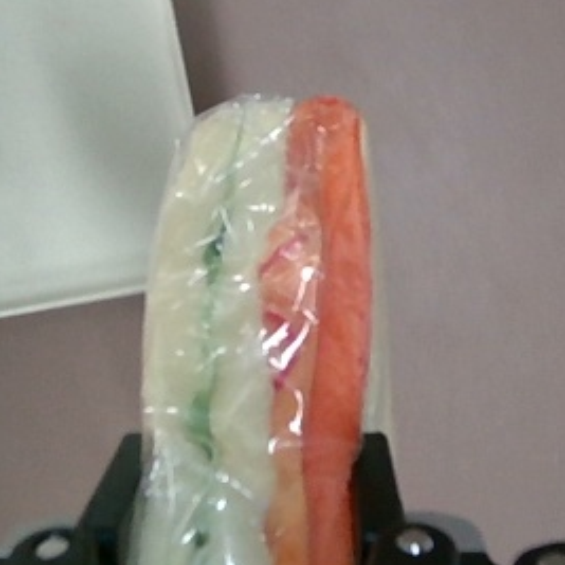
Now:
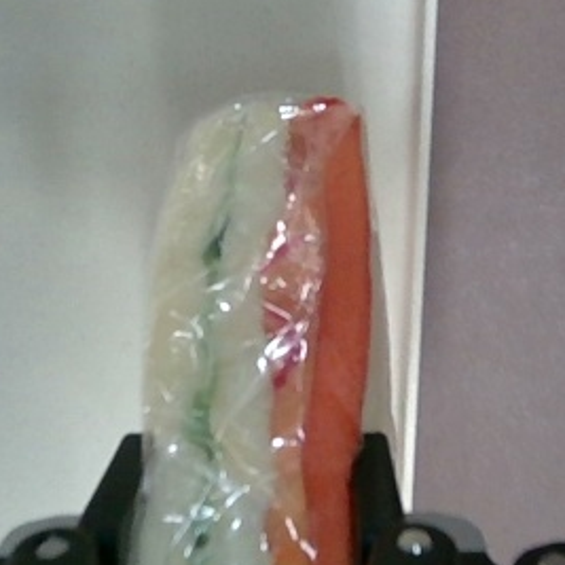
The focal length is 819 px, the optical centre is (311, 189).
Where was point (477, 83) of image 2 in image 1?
out of view
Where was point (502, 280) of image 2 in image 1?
out of view
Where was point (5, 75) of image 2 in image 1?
out of view
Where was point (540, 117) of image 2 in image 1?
out of view
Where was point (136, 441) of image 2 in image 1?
on the gripper
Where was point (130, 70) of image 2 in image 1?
out of view
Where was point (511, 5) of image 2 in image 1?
out of view
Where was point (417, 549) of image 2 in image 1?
on the gripper
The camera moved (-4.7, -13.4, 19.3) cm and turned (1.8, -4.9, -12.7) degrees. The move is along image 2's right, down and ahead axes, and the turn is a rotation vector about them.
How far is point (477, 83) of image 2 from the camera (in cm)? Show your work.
Match in image 1: out of view, so can't triangulate
Depth ≈ 24.5 cm
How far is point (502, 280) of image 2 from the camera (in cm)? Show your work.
Match in image 1: out of view, so can't triangulate
Depth ≈ 25.2 cm
